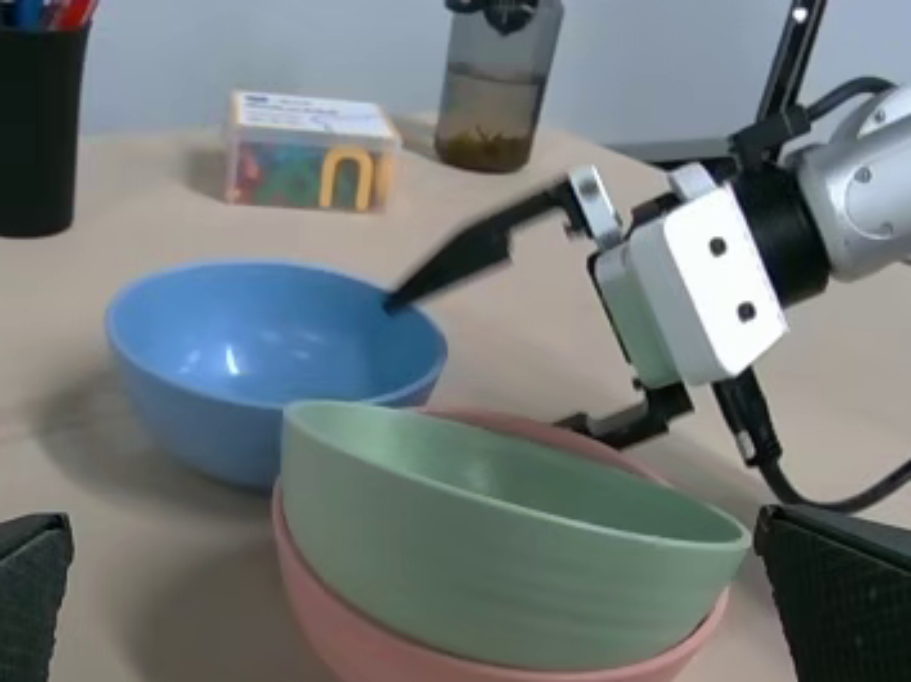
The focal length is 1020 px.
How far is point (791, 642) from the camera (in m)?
0.098
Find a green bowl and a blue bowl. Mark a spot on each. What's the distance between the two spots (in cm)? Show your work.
Green bowl: pixel (497, 549), depth ≈ 23.4 cm
Blue bowl: pixel (217, 343), depth ≈ 44.9 cm
Gap across the image ≈ 11.3 cm
Depth gap = 44.9 − 23.4 = 21.5 cm
Straight-line distance = √(gap across the image² + depth gap²) = √(11.3² + 21.5²) = 24.3 cm
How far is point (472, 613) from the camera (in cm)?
24.5
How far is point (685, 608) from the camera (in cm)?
25.2
